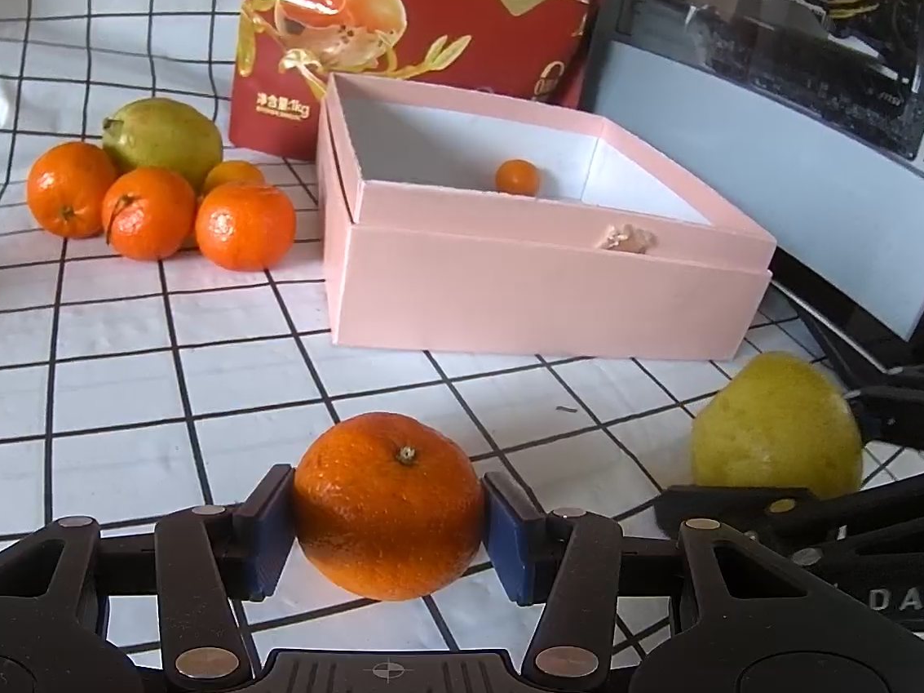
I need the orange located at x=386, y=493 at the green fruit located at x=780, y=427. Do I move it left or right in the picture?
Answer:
Right
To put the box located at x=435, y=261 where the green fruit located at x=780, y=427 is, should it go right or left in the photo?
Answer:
Right
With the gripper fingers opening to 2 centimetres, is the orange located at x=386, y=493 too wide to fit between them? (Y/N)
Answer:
Y
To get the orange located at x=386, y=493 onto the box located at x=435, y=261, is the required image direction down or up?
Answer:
Up
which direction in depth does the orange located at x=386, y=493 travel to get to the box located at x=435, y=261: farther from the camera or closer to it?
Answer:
Farther
